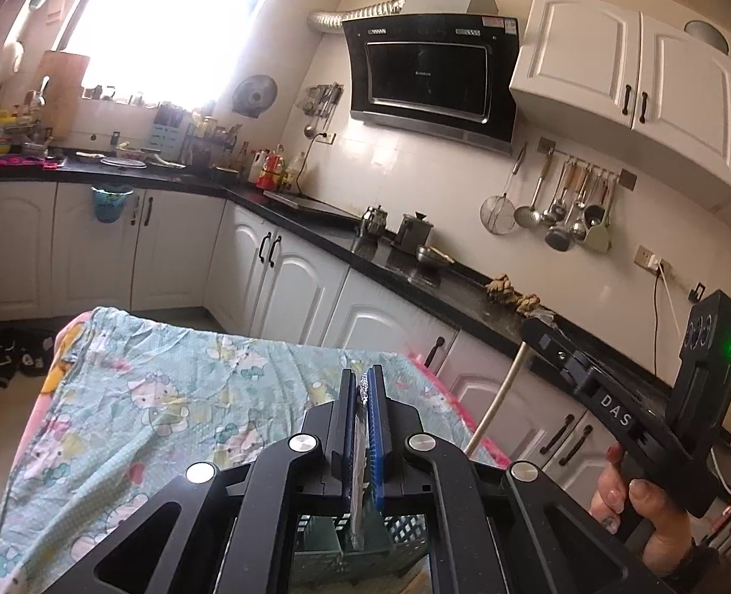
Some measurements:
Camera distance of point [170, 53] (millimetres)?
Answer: 1215 mm.
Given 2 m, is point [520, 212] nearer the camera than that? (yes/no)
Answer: Yes.
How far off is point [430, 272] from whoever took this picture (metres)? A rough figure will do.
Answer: 1.09 m.
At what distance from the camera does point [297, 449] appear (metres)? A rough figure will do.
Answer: 0.07 m.
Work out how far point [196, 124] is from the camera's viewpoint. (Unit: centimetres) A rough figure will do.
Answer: 150 cm.
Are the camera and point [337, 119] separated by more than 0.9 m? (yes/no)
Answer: Yes.
